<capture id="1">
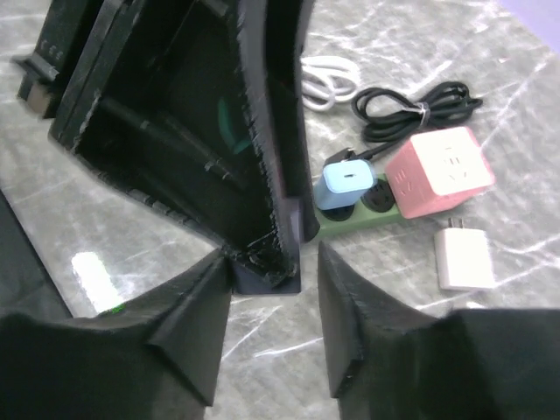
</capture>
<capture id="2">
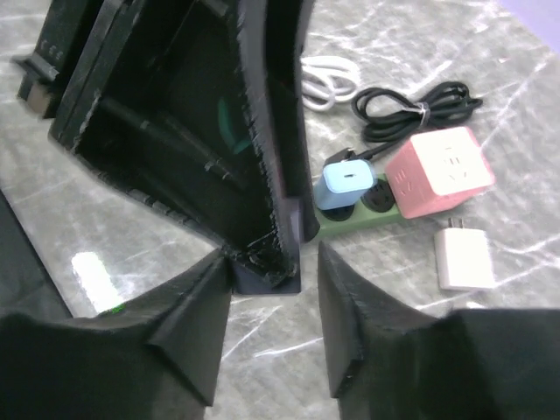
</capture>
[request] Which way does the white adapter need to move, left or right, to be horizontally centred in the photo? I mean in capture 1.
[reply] Left.
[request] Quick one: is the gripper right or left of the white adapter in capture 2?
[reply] Left.
